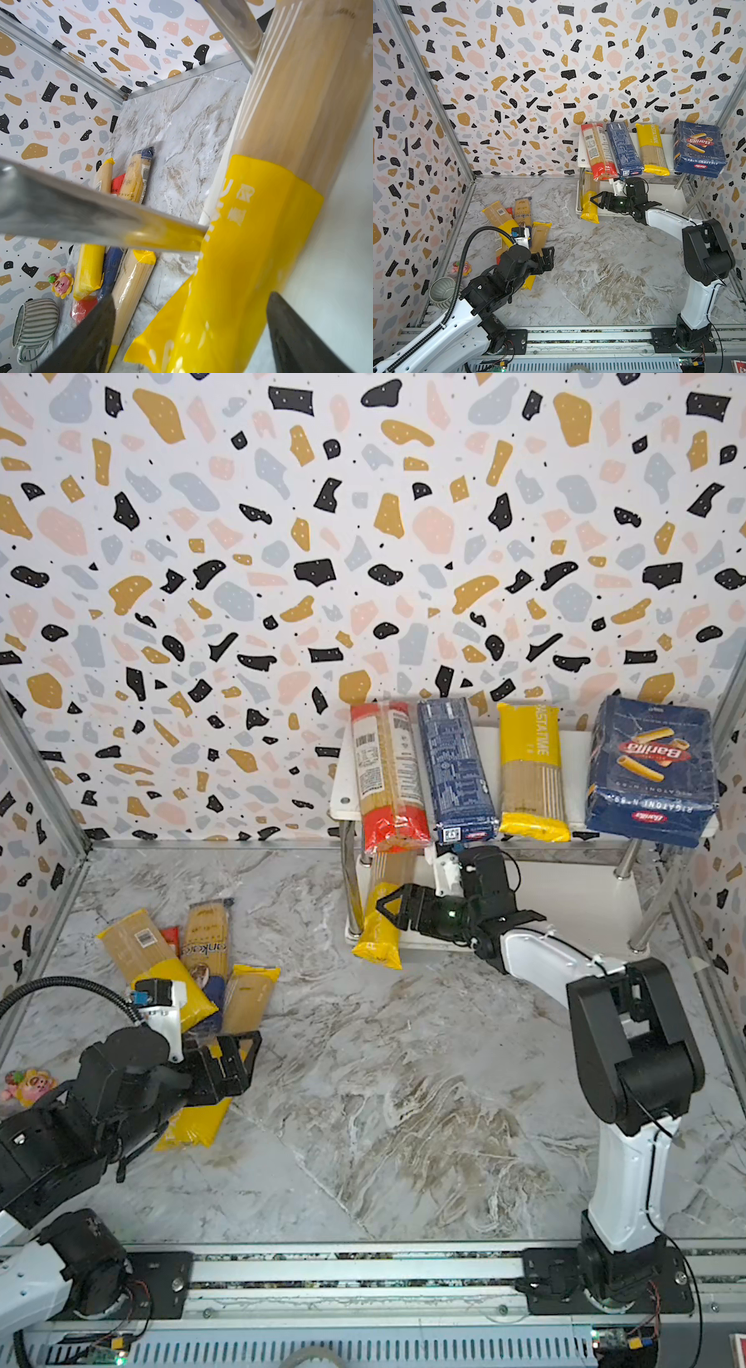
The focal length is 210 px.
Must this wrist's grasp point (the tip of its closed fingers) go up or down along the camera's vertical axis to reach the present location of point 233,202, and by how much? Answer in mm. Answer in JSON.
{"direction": "up", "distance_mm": 41}

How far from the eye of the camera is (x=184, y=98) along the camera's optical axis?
41.0cm

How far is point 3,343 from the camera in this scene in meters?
0.605

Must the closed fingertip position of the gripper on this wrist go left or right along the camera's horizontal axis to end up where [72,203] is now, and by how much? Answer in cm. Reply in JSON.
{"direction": "left", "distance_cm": 5.9}

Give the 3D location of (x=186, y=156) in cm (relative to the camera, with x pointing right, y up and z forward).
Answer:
(0.1, 4.8, 35.4)

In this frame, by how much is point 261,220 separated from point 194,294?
0.182ft

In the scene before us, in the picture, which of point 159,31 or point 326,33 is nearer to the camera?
point 326,33

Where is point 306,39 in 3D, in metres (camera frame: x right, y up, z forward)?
(0.078, 0.089, 0.133)

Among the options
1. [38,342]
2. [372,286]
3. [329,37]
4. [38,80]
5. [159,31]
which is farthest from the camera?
[38,80]

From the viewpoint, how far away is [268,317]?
0.092 m

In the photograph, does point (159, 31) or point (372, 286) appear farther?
point (159, 31)

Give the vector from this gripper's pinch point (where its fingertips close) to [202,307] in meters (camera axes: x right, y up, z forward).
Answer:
(0.008, -0.013, 0.022)

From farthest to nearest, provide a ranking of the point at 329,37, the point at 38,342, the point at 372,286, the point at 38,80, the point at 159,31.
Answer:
the point at 38,80 → the point at 38,342 → the point at 159,31 → the point at 329,37 → the point at 372,286

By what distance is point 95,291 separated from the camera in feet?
1.273

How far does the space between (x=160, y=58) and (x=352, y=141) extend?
43.8 cm

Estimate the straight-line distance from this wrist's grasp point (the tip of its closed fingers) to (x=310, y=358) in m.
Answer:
0.049

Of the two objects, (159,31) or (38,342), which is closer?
(159,31)

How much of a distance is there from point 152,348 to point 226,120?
27.1 cm

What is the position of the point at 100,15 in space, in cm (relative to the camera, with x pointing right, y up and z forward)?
(-16.5, 30.8, 40.3)

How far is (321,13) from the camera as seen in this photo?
133mm

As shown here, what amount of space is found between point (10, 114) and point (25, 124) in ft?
0.119

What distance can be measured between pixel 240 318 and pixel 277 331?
34mm

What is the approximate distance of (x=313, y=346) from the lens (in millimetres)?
64

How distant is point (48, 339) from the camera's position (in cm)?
51.8

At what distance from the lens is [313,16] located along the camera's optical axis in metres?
0.135

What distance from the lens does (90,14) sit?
1.341 feet

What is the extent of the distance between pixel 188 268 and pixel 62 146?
0.548m
